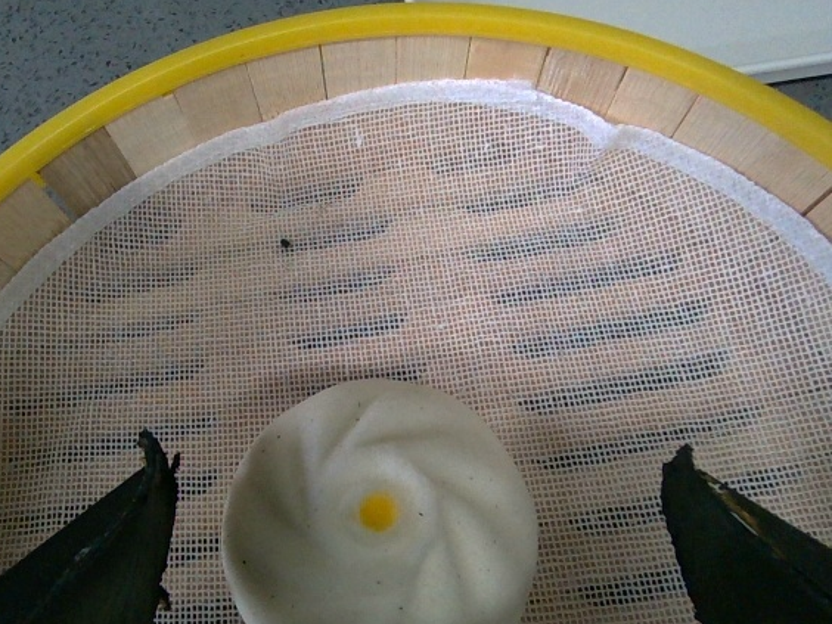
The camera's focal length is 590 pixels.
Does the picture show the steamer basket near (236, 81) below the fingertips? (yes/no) No
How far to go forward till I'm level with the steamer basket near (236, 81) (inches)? 2.8 inches
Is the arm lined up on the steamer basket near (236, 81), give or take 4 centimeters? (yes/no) No
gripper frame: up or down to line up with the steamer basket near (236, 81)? Up
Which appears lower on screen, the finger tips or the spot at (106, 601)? The spot at (106, 601)
